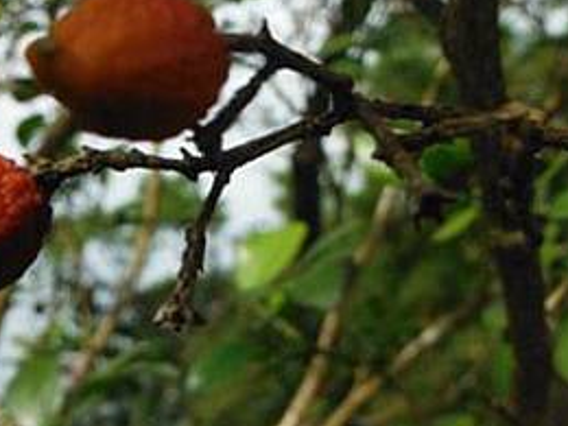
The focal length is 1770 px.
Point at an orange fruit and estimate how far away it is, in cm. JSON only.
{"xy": [134, 60], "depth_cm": 15.7}
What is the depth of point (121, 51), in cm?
15.7
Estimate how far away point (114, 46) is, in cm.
15.7
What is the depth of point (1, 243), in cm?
17.2
